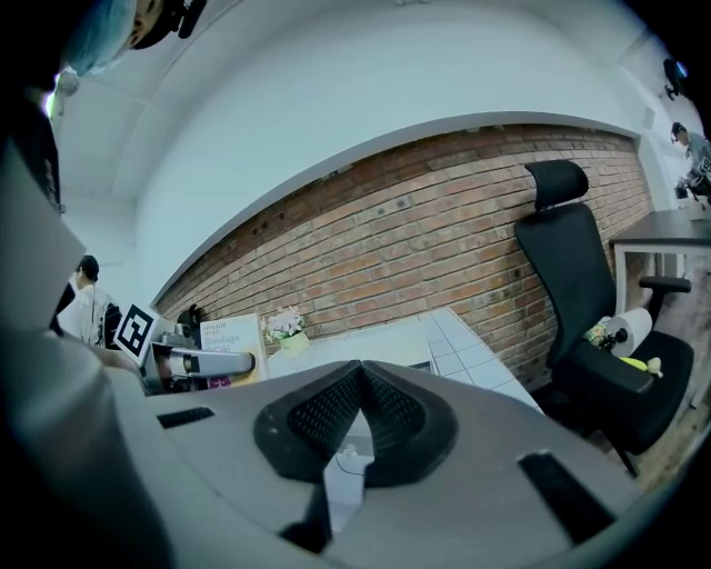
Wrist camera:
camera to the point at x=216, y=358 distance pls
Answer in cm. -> approx. 15.2 cm
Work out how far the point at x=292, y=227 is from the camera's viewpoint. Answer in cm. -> approx. 75.6 cm
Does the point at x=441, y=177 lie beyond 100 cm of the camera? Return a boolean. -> false
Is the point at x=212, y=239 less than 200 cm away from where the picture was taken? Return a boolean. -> true
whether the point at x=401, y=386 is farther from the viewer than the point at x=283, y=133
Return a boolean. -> false
